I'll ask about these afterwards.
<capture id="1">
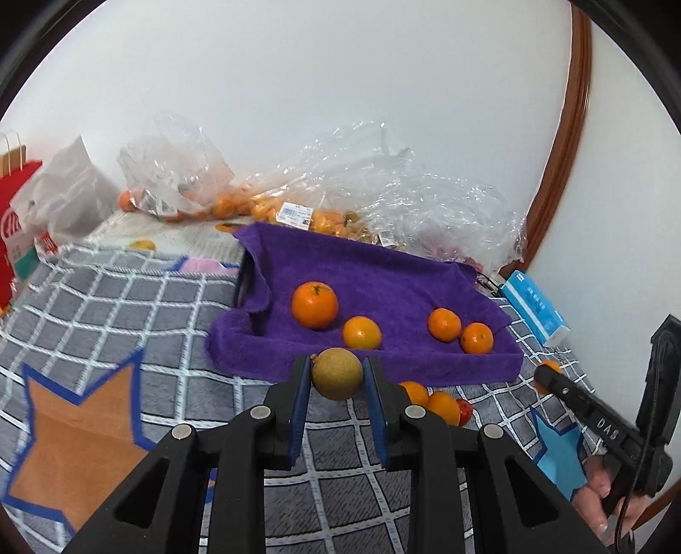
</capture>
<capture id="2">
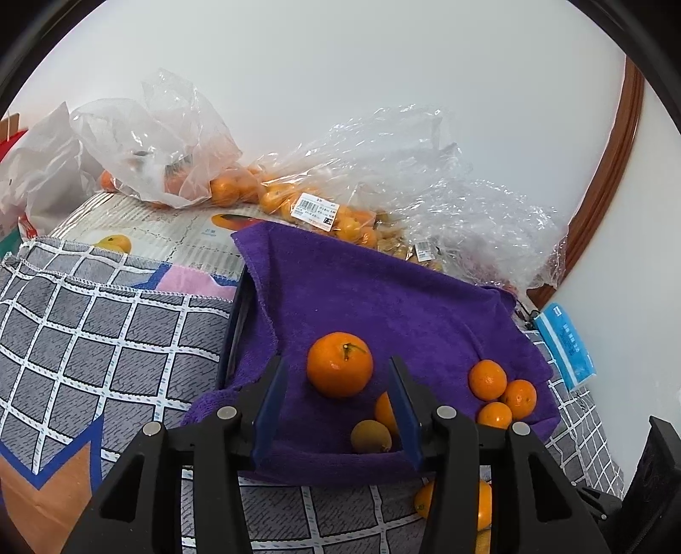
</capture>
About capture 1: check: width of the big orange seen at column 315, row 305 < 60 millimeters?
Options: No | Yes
Yes
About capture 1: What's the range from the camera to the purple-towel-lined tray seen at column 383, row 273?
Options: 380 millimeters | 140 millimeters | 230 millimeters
380 millimeters
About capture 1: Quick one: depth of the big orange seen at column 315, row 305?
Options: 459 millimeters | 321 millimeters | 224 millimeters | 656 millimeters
224 millimeters
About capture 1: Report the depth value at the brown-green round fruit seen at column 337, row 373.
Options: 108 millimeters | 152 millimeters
108 millimeters
